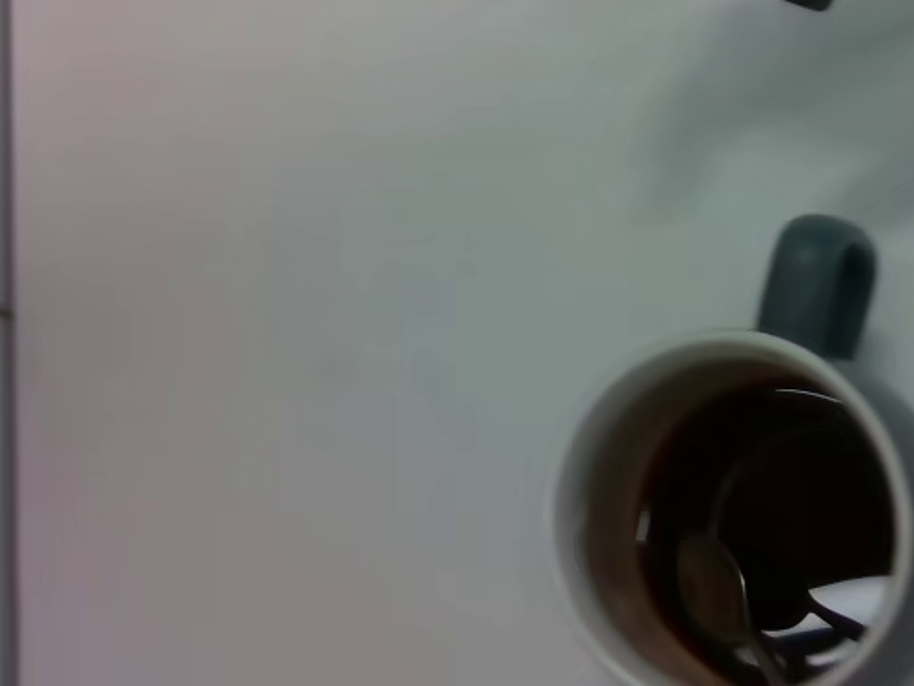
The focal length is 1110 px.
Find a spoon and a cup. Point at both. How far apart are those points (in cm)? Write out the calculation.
Spoon: pixel (710, 581), depth ≈ 26.7 cm
Cup: pixel (820, 281), depth ≈ 23.0 cm
Offset across the image ≈ 7.5 cm
Depth offset = 26.7 - 23.0 = 3.7 cm
Total distance = sqrt(offset across the image^2 + depth offset^2) = sqrt(7.5^2 + 3.7^2) = 8.4 cm
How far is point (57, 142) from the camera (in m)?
0.462
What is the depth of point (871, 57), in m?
0.288
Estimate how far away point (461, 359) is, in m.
0.336
